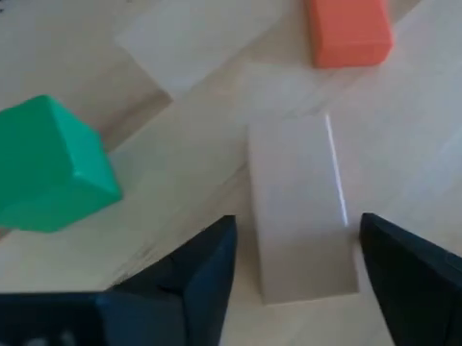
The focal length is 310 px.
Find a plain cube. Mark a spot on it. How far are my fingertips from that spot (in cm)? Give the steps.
Where the fingertips would meet: at (303, 227), depth ≈ 10.9 cm
Plain cube: at (37, 176), depth ≈ 8.7 cm
Ahead = object depth - fingertip depth = 8.7 - 10.9 = -2.2 cm
Right of the fingertips ≈ -7.6 cm
Down from the fingertips ≈ -1.8 cm
Straight-line distance = sqrt(ahead^2 + right^2 + down^2) = sqrt((-2.2)^2 + (-7.6)^2 + (-1.8)^2) = 8.1 cm
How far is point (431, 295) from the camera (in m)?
0.07
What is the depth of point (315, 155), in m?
0.11
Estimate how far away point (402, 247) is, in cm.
7.8
